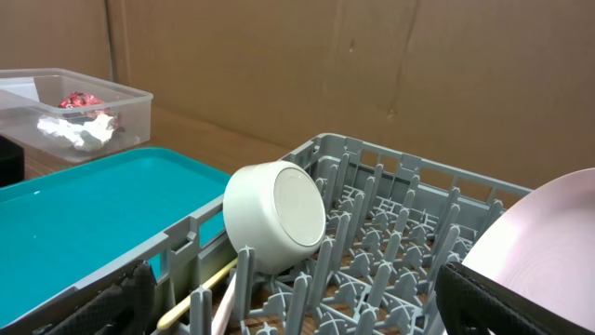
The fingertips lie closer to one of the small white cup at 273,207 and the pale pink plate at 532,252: the small white cup.
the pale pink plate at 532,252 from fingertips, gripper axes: 213 mm to the right, 112 mm down, 142 mm forward.
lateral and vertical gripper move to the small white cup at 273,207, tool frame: 20 mm to the left, 75 mm down.
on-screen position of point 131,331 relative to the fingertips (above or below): Below.
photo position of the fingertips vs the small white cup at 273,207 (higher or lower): Lower.
